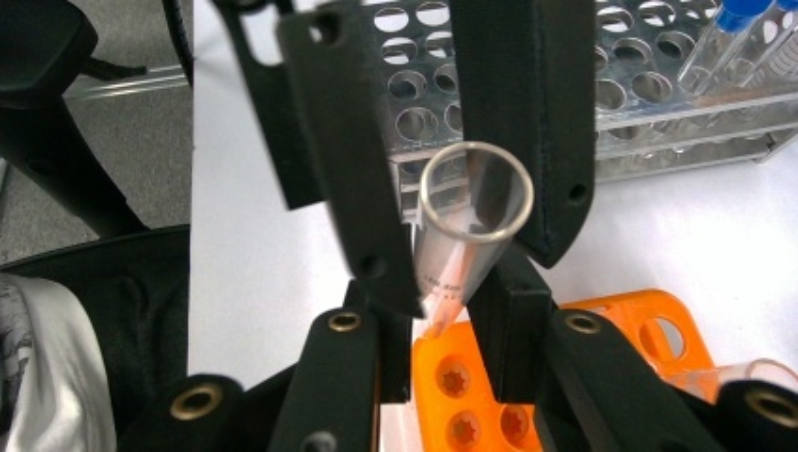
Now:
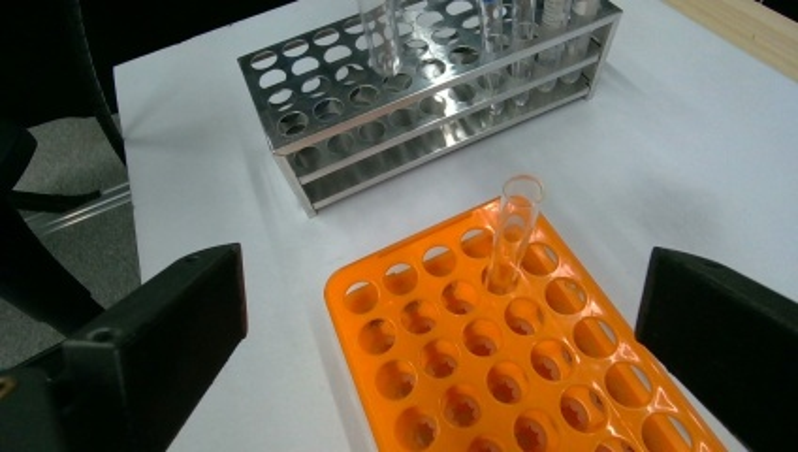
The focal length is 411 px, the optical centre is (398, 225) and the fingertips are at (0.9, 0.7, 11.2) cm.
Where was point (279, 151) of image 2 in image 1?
[393, 159]
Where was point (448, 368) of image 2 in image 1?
out of view
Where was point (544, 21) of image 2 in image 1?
[772, 67]
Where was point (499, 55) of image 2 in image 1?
[695, 99]
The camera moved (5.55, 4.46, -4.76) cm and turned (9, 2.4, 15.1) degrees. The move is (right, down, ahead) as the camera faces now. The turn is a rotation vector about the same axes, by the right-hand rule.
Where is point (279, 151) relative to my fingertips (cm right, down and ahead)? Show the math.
Match in image 1: (393, 159)
Lens distortion: small
Corrected for the turn = (393, 159) rotated by (-9, -2.4, -15.1) degrees = (368, 229)
Shift in x = 368 - 279 = 89 px
Pixels from centre = 368 - 398 = -30 px
Depth = (focal length × move right - pixels from centre × move ahead) / shift = (411 × 5.55 - (-30) × (-4.76)) / 89 = (2281.05 - 142.8) / 89 = 2138.25 / 89 = 24.0 cm
Right of the camera = (x - centre x) × depth / focal length = (279 - 398) × 24.0 / 411 = -6.9 cm
Down from the camera = (y - centre y) × depth / focal length = (151 - 225) × 24.0 / 411 = -4.3 cm
From the fingertips = (right, down, depth) - fingertips = (-6.9, -4.3, 24.0) - (0.9, 0.7, 11.2) = (-7.8, -5.0, 12.8) cm
Between the fingers? no
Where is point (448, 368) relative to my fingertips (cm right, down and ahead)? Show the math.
Match in image 1: out of view, so can't triangulate
Depth by eye ≈ 19.2 cm
Right of the camera = (x - centre x) × depth / focal length = (448 - 398) × 19.2 / 411 = 2.3 cm
Down from the camera = (y - centre y) × depth / focal length = (368 - 225) × 19.2 / 411 = 6.7 cm
From the fingertips = (right, down, depth) - fingertips = (2.3, 6.7, 19.2) - (0.9, 0.7, 11.2) = (1.4, 6.0, 8.0) cm
Between the fingers? no
